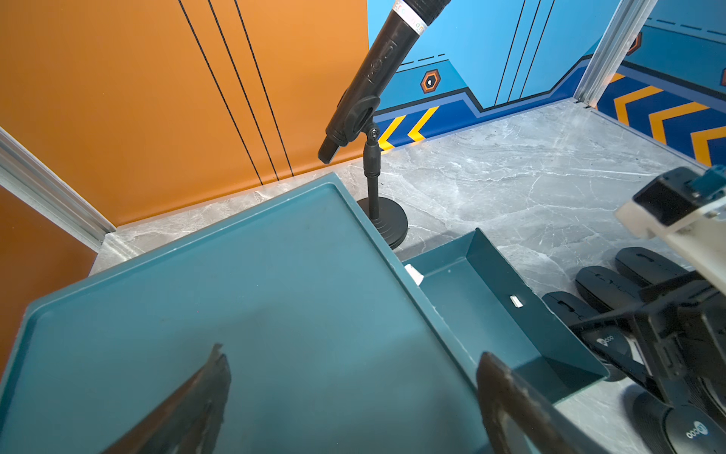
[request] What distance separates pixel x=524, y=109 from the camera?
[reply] 67.2 cm
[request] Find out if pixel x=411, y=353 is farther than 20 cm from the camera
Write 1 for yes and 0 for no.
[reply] 0
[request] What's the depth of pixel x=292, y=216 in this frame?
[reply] 17.6 cm
